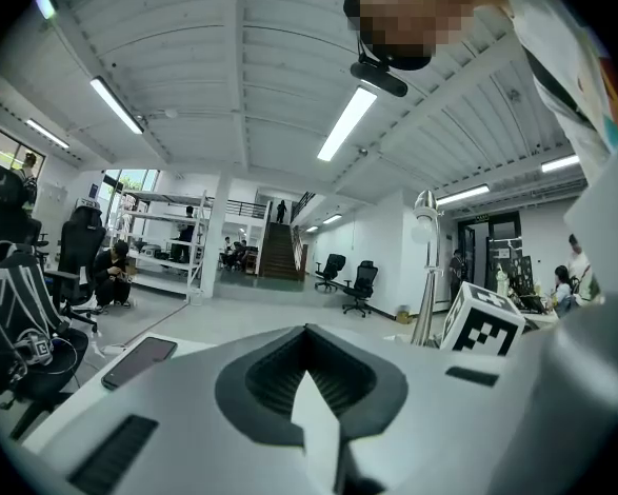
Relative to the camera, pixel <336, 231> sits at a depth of 5801 millimeters.
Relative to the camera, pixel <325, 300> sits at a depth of 3653 millimeters.
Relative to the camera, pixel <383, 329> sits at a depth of 2525 millimeters.
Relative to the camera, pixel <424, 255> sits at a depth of 3318 millimeters.
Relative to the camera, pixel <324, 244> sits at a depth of 6410 millimeters.
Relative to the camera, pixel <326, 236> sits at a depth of 6322 millimeters.
